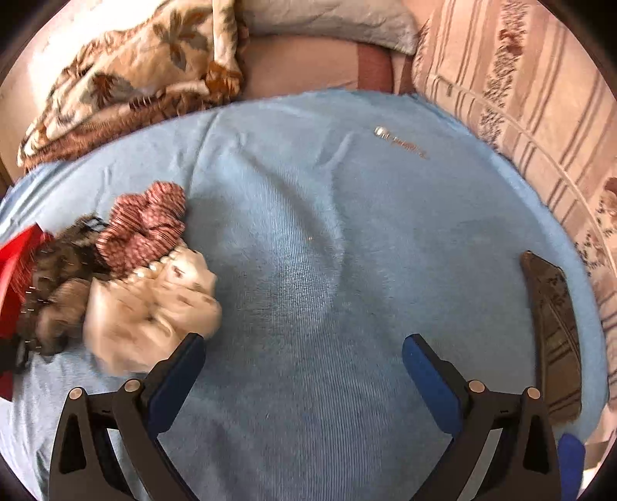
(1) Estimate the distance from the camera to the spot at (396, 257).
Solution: about 16.2 cm
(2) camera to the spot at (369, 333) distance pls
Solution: about 13.1 cm
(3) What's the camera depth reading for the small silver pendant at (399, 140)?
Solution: about 26.8 cm
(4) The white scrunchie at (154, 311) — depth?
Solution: about 10.8 cm
